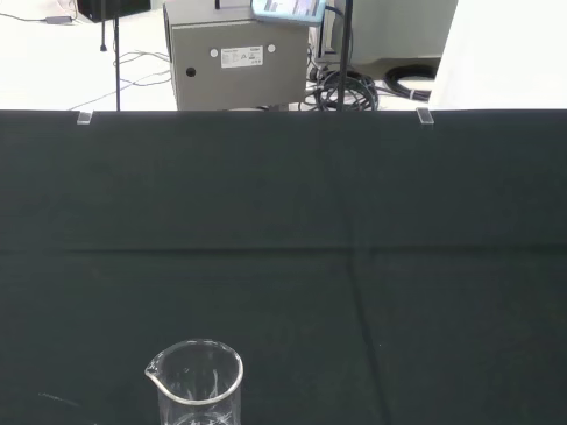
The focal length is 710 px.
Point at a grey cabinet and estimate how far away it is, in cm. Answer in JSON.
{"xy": [240, 52], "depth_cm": 221.1}
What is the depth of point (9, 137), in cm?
98.2
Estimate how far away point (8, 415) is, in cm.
62.2
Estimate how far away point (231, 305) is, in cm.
73.4
